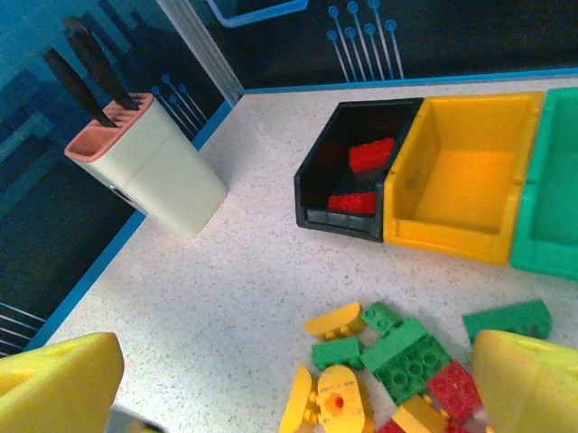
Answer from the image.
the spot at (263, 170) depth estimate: 0.615 metres
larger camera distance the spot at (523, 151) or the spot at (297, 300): The spot at (297, 300)
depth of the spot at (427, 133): 0.417 metres
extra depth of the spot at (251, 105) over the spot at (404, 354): 0.467 metres
